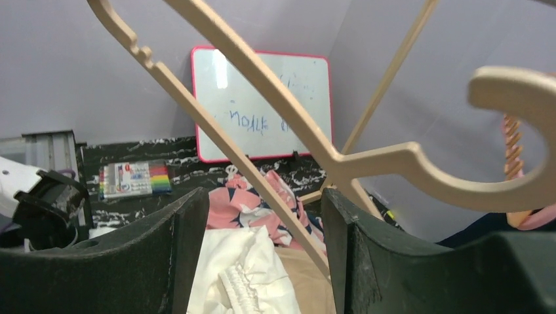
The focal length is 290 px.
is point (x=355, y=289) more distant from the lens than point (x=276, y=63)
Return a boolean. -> False
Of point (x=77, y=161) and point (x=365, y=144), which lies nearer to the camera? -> Point (x=77, y=161).
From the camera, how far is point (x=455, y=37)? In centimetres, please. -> Roughly 66.0 cm.
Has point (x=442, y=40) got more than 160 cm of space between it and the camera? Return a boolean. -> False
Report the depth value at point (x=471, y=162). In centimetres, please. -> Roughly 66.3 cm.
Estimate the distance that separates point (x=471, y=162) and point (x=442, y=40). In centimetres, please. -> Roughly 30.3 cm.
